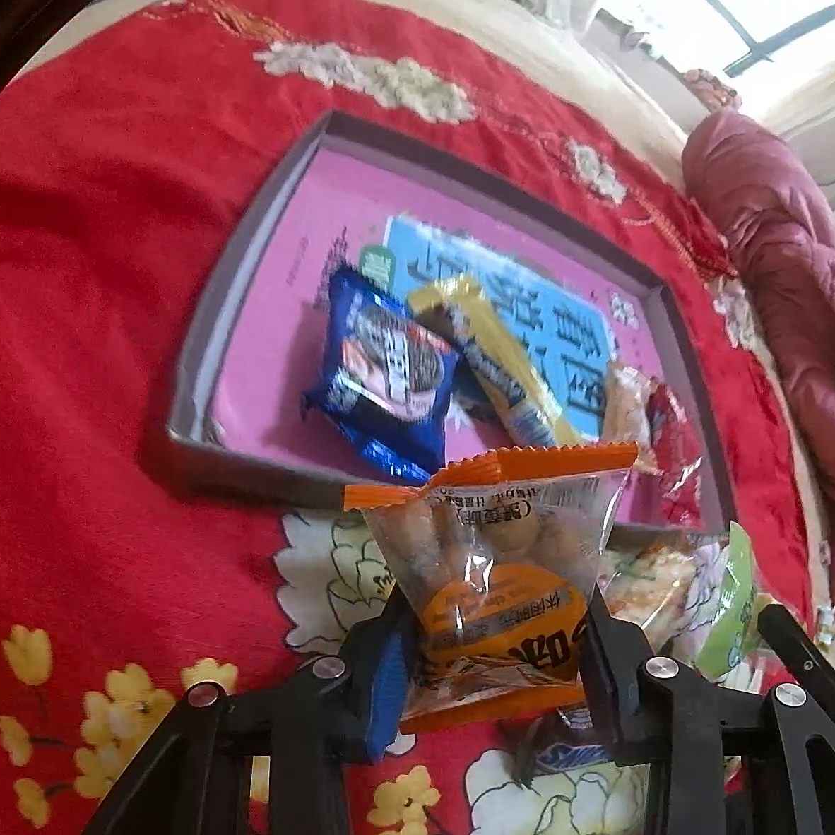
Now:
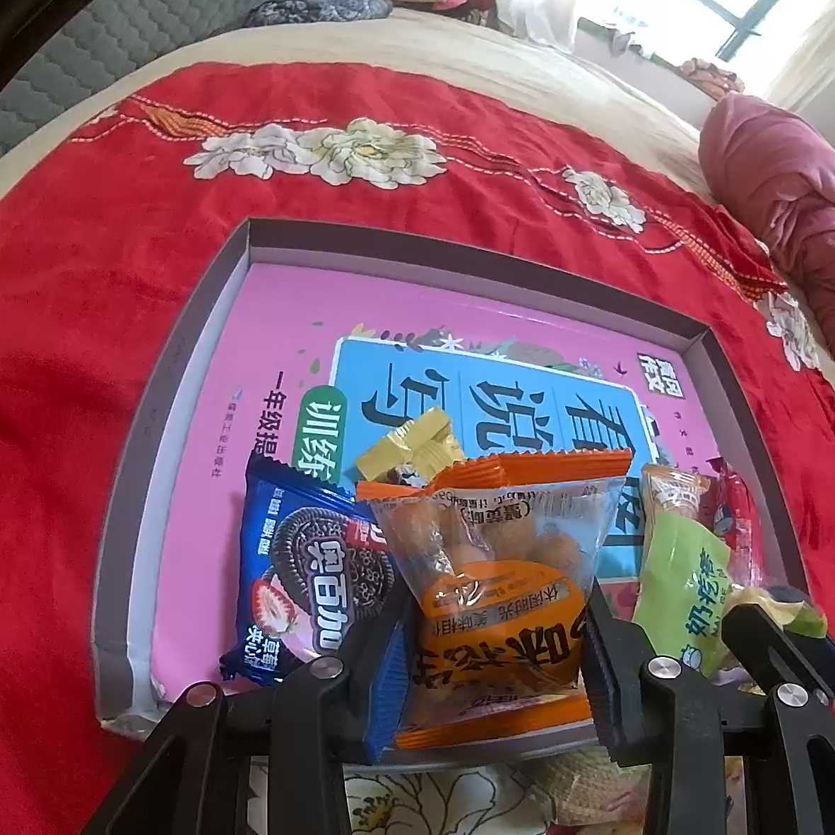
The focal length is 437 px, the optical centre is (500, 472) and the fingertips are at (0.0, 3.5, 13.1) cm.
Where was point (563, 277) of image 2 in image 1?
[561, 217]
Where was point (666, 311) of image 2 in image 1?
[634, 263]
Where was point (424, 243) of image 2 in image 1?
[465, 165]
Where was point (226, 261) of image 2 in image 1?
[307, 139]
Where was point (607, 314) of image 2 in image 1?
[589, 254]
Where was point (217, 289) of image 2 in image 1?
[298, 158]
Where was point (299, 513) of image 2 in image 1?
[374, 308]
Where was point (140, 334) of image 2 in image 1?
[226, 170]
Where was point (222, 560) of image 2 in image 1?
[290, 342]
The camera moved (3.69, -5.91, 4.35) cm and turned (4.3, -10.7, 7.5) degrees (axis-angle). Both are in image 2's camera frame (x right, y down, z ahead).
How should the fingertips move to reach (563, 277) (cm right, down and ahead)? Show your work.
In image 1: (561, 217)
Lens distortion: large, but it mostly cancels out here
Without the rotation = (561, 217) rotated by (-4.3, 10.7, -7.5) degrees = (611, 240)
Parallax in x = 611 − 563 = 48 px
Pixels from centre = 611 − 500 = 111 px
Depth = (focal length × move right − pixels from centre × move ahead) ÷ parallax = (437 × 3.69 − 111 × 4.35) ÷ 48 = (1612.53 − 482.85) ÷ 48 = 1129.68 ÷ 48 = 23.5 cm
Right of the camera ≈ 3.7 cm
Down from the camera ≈ -11.3 cm
Offset = (right, down, depth) − fingertips = (3.7, -11.3, 23.5) − (0.0, 3.5, 13.1) = (3.7, -14.8, 10.4) cm
Between the fingers? no
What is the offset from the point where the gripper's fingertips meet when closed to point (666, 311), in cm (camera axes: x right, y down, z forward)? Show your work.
In image 1: (634, 263)
Lens distortion: too large to triangulate
Depth ≈ 25.9 cm
Right of the camera ≈ 10.9 cm
Down from the camera ≈ -10.6 cm
Offset = (right, down, depth) − fingertips = (10.9, -10.6, 25.9) − (0.0, 3.5, 13.1) = (10.9, -14.1, 12.8) cm
Between the fingers? no
